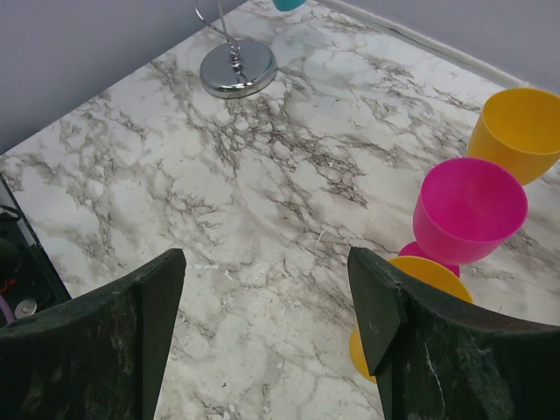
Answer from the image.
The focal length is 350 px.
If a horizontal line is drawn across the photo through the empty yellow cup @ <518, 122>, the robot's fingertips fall below it.
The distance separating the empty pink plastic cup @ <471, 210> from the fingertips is 267 mm.
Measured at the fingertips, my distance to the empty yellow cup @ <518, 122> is 337 mm.
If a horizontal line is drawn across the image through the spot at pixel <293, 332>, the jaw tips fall above it.
